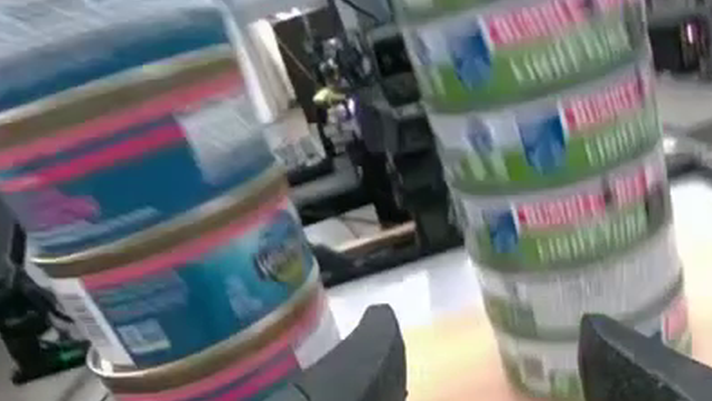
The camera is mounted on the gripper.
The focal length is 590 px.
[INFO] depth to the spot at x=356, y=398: 7.2 centimeters
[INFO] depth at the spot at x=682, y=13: 477.6 centimeters
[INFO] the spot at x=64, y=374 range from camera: 86.8 centimeters
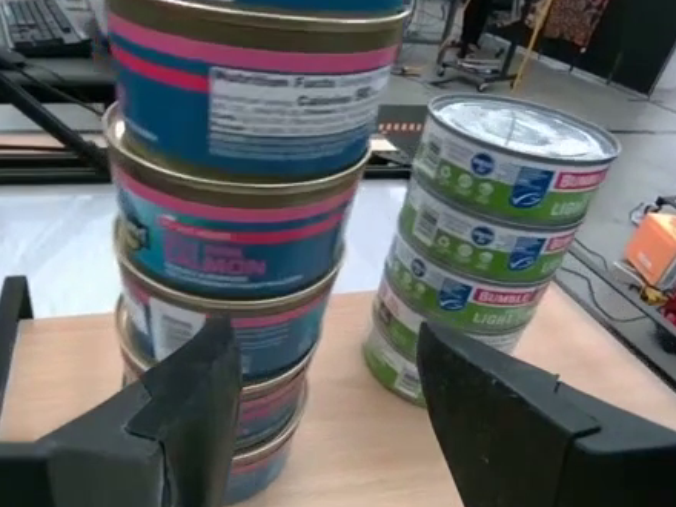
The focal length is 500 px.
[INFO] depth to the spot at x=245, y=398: 17.7 centimeters
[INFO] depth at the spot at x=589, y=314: 40.2 centimeters
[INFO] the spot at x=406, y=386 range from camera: 28.7 centimeters
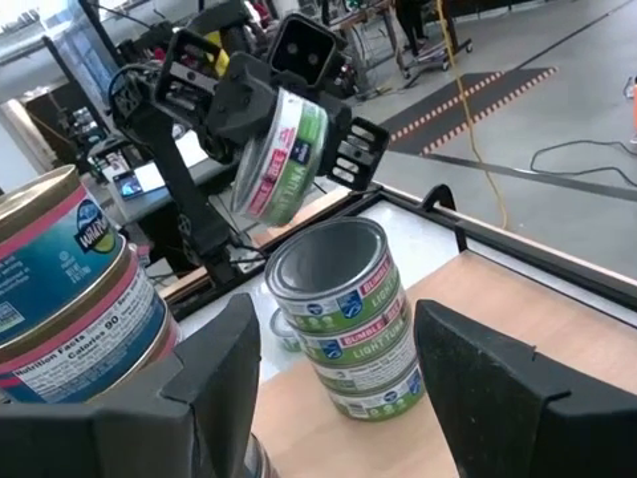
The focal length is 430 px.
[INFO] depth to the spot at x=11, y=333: 15.7 centimeters
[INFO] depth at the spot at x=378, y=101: 492.8 centimeters
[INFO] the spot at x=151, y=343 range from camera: 19.8 centimeters
